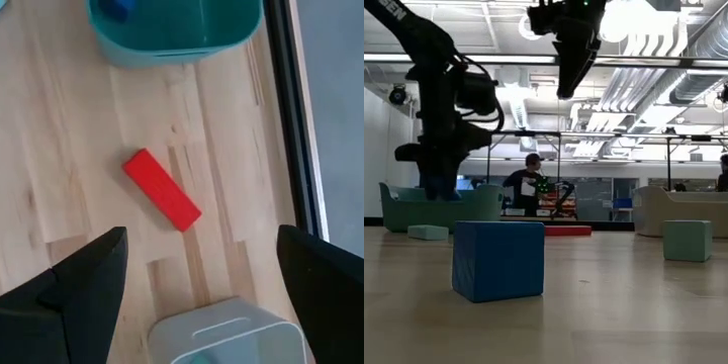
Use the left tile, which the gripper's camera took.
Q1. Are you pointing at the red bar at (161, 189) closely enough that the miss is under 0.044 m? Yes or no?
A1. no

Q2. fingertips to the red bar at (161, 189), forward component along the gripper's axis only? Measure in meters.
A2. 0.207 m

